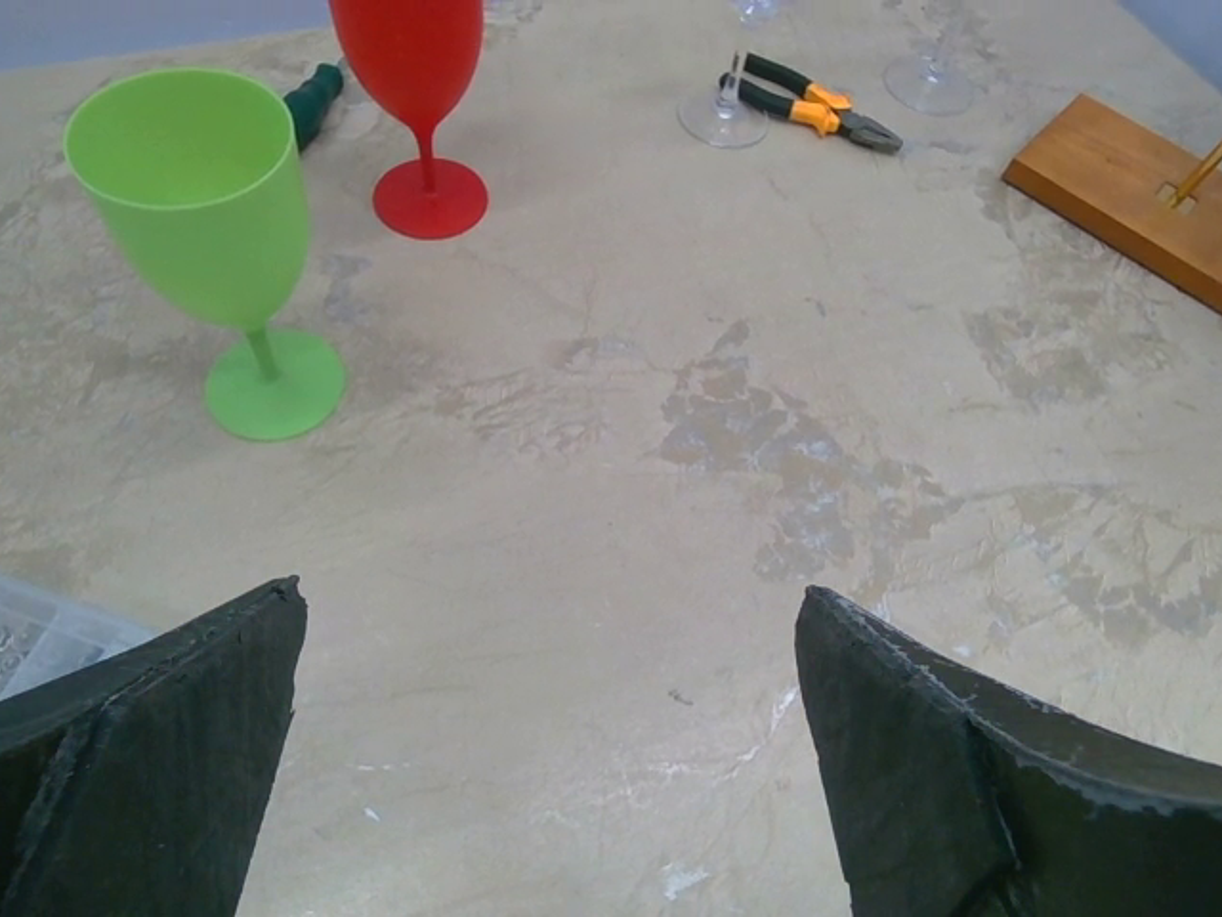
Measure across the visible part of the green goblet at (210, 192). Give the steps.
True size: about 18.0 cm
Edge pixels: (143, 74), (333, 407)
Size in pixels = sqrt((333 - 143)^2 + (407 - 74)^2) = 383 px
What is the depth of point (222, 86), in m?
0.338
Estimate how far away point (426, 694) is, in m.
0.379
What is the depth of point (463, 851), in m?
0.348
